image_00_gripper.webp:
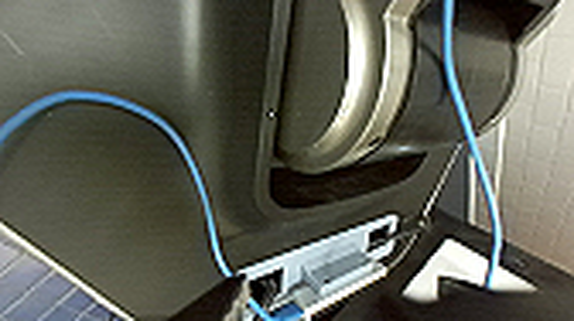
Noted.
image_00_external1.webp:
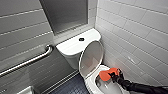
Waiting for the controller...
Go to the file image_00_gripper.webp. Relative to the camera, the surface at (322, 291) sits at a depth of 26.4 cm.
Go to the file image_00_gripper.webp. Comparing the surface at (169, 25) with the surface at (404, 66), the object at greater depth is the surface at (169, 25).
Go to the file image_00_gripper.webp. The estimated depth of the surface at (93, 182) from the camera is 15.9 cm.
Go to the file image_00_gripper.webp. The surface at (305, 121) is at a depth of 16.9 cm.
